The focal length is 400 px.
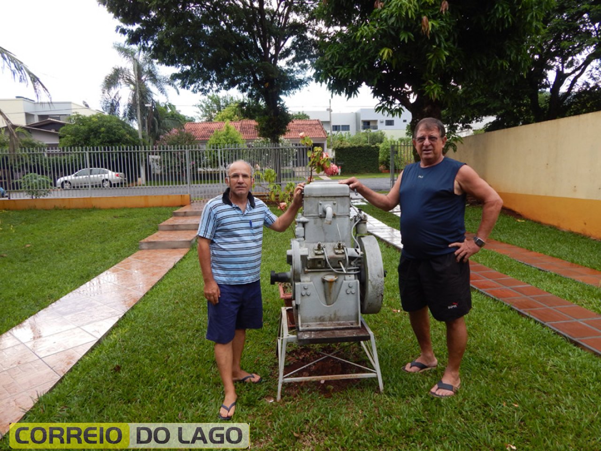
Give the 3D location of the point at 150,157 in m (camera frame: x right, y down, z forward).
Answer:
(-4.34, -1.97, 11.52)

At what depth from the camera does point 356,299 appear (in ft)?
7.94

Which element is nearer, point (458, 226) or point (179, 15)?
point (458, 226)

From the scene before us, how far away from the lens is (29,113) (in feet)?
98.4

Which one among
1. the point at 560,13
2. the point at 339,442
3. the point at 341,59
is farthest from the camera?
the point at 560,13

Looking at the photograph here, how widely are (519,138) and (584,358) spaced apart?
273 inches

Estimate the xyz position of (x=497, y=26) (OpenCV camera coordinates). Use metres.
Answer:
(3.33, -3.37, 6.74)

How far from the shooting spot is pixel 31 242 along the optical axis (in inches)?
288

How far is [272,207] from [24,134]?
1561cm

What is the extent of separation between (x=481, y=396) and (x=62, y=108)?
38046 millimetres

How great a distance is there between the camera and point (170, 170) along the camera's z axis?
11.5 meters

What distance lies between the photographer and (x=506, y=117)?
12.4m

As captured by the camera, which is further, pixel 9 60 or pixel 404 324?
pixel 9 60

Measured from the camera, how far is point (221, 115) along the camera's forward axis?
35094mm

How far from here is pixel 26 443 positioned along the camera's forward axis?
2098 millimetres

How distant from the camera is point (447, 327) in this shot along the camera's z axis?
245 cm

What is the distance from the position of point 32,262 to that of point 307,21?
10.7m

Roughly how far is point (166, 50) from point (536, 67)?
10.5 m

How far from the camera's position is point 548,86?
11.5 metres

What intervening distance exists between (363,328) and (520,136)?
25.6 feet

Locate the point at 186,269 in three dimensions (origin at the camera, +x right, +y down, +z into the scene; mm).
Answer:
(-1559, 605, 5445)

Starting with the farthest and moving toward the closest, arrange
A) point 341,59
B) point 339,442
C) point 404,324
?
point 341,59 > point 404,324 > point 339,442

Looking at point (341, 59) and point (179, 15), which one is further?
point (179, 15)
